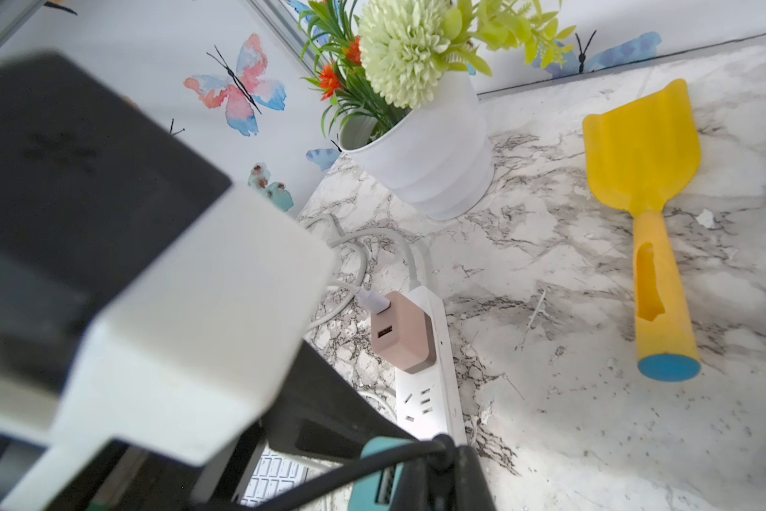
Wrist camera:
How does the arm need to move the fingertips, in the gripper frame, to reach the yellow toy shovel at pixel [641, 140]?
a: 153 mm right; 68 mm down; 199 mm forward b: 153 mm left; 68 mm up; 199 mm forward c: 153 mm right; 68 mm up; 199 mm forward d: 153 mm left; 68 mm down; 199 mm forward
c: 153 mm right; 68 mm up; 199 mm forward
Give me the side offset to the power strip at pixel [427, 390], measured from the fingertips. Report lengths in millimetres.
4 mm left.
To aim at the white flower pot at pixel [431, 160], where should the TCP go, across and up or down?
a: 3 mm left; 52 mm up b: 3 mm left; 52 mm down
a: 3 mm left; 52 mm up
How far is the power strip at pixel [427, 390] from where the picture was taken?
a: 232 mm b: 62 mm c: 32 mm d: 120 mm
a: 232 mm
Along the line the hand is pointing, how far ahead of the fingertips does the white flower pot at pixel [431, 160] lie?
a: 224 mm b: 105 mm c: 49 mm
a: 224 mm
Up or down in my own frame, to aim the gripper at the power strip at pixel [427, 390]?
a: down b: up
a: down
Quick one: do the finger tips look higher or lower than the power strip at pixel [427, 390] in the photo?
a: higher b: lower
b: lower
